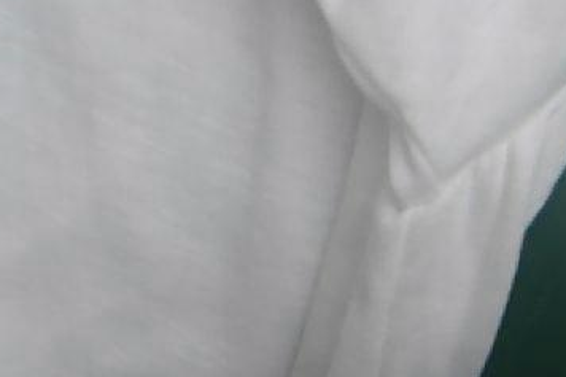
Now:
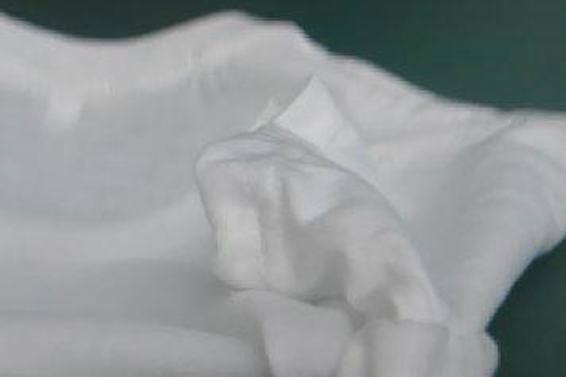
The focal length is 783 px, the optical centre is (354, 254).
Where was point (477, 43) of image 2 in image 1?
out of view
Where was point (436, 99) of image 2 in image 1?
out of view
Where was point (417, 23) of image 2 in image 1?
out of view
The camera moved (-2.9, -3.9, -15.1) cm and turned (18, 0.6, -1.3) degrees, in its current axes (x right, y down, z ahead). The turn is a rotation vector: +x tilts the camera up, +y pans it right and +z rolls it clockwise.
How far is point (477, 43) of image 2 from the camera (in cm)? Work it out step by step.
In image 1: out of view, so can't triangulate
Depth by eye ≈ 32.8 cm
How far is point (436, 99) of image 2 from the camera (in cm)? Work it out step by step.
In image 1: out of view, so can't triangulate
Depth by eye ≈ 32.2 cm
